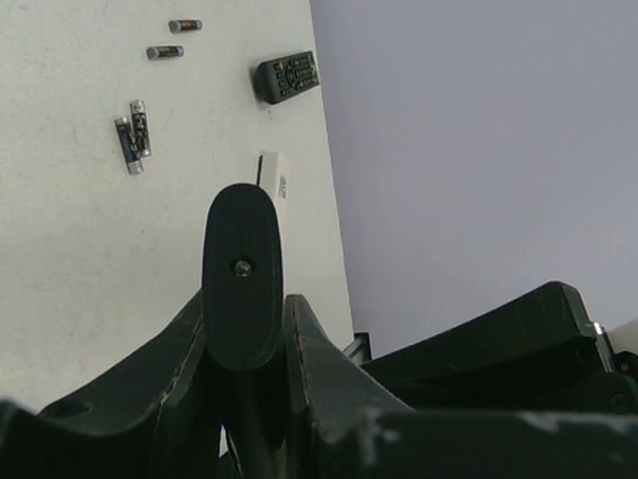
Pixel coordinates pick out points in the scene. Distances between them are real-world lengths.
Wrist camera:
Operator: what is distance between the spot at pixel (302,335) and the spot at pixel (174,439)
Tell me briefly.
Robot: Approximately 4.1 cm.
Operator: what is distance between the spot at pixel (574,128) and the spot at pixel (513,143)
Tell me briefly.
Robot: Approximately 7.2 cm.
Operator: what is distance between the spot at pixel (351,332) and the spot at pixel (407,0)
Tell me briefly.
Robot: Approximately 47.2 cm.
Operator: Depth-wise, how much farther is the spot at pixel (351,332) than the spot at pixel (174,439)? Tell me briefly.
Robot: 75.8 cm behind.
Operator: Looking at this photo, is the spot at pixel (407,0) or the spot at pixel (302,335) farther from where the picture was taken? Tell me briefly.
Robot: That would be the spot at pixel (407,0).
Operator: Relative to the spot at pixel (204,318), how far back does the spot at pixel (574,128) sit? Tell me briefly.
Robot: About 63.4 cm.
Operator: From the camera, how far is the spot at pixel (513,143)? Tell me briefly.
Robot: I'd estimate 75.9 cm.
